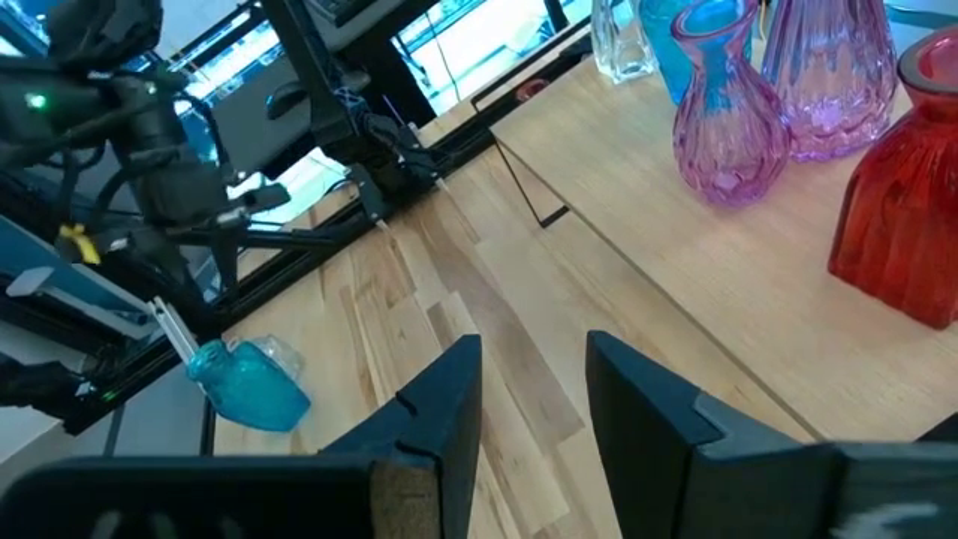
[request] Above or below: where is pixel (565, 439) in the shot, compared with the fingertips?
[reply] Below.
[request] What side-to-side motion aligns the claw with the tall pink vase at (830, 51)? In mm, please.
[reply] Right by 163 millimetres.
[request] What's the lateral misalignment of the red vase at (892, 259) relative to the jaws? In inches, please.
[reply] Right by 6.2 inches.
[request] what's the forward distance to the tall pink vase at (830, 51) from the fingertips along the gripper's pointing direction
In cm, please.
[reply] 17.3 centimetres.
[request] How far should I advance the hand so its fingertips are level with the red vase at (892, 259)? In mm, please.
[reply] 94 millimetres.
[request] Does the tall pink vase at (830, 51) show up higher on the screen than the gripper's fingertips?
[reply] Yes.
